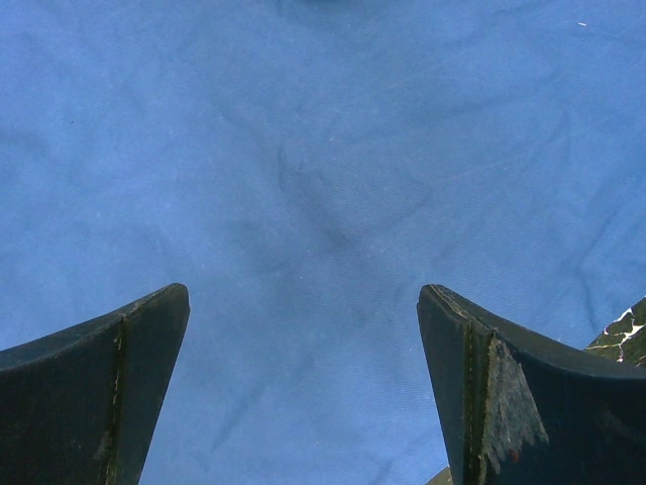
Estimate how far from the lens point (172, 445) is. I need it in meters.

I'd say 0.261 meters.

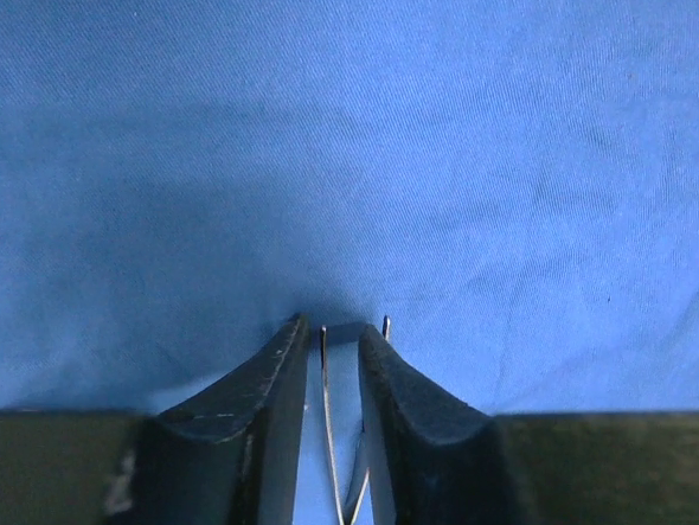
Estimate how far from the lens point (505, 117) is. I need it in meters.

I'd say 0.125 meters.

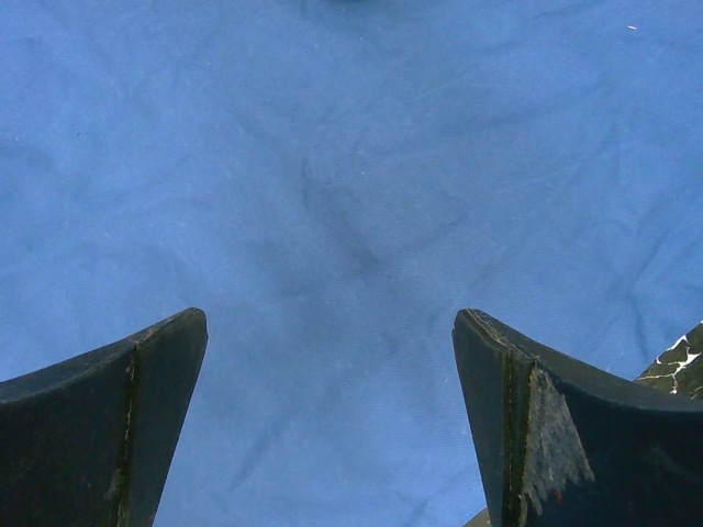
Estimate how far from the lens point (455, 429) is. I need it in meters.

I'd say 0.259 meters.

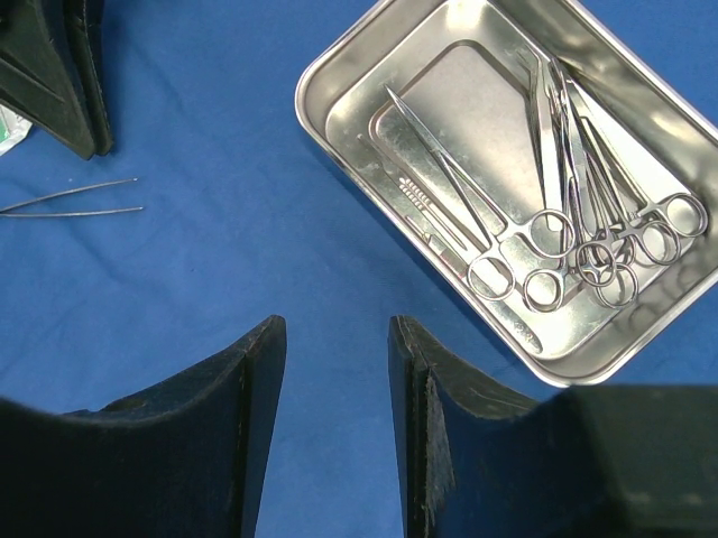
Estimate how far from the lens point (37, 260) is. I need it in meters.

I'd say 0.312 meters.

